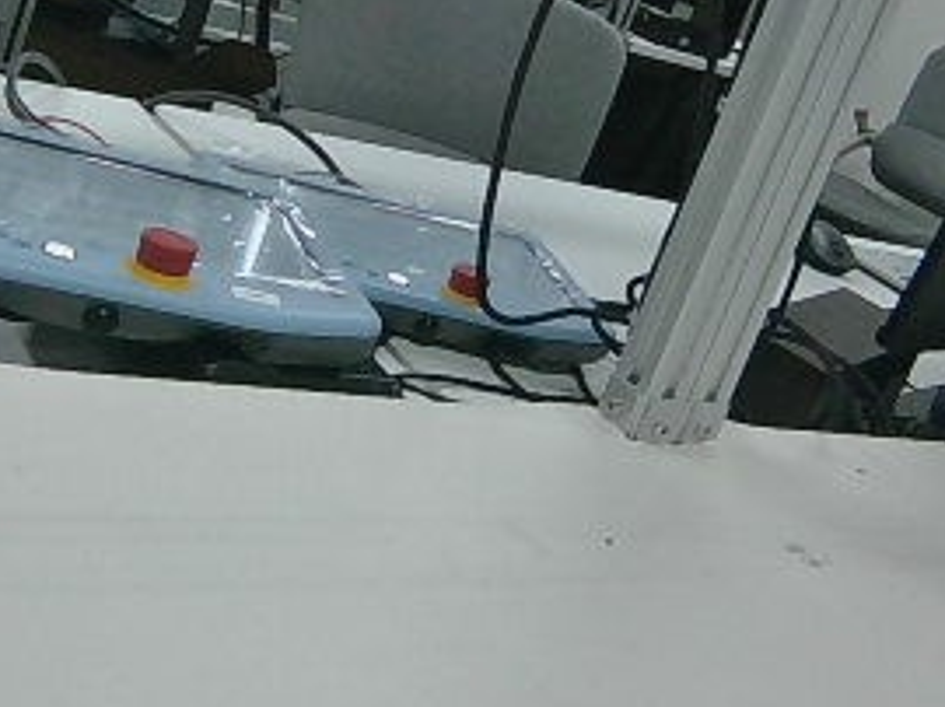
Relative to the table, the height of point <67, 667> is 0.0 cm.
